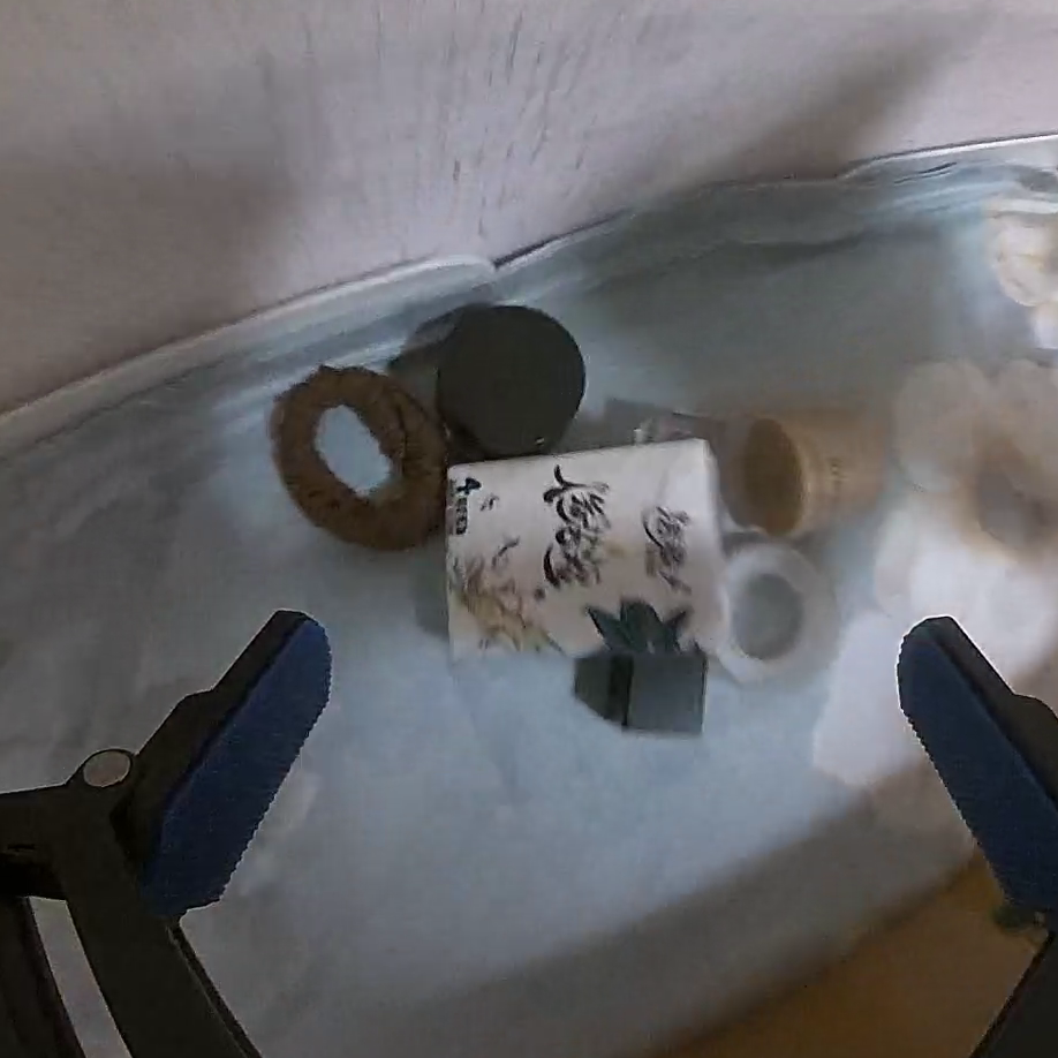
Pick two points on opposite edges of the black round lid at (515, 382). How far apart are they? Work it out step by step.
Actual size: about 3.6 cm
Edge pixels: (435, 382), (586, 382)
Apparent size = 586 - 435 = 151 px
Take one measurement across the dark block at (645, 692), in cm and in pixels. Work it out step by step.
Actual size: about 3.3 cm
Edge pixels: (575, 692), (703, 692)
Apparent size = 703 - 575 = 128 px
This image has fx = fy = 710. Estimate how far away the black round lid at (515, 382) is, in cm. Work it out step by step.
Distance from the camera = focal length * actual size / apparent size = 710 * 3.6 / 151 = 16.9 cm
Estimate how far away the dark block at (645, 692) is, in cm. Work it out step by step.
Distance from the camera = focal length * actual size / apparent size = 710 * 3.3 / 128 = 18.3 cm
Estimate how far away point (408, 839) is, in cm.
15.2
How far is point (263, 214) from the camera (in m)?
0.125
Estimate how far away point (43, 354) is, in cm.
12.4
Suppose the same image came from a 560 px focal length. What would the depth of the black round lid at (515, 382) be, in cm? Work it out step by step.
Distance from the camera = focal length * actual size / apparent size = 560 * 3.6 / 151 = 13.4 cm
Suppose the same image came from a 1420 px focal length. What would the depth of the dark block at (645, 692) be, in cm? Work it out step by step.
Distance from the camera = focal length * actual size / apparent size = 1420 * 3.3 / 128 = 36.6 cm
